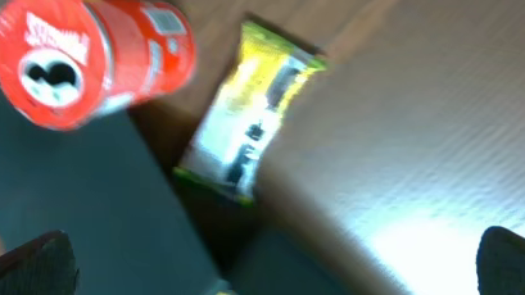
which way should the can move sideways to be horizontally centered in the image? one word please. right
Does the lid have to be shifted right or left in the frame to come in line with the gripper? right
To move toward the lid, should the gripper go up or down in the image? up
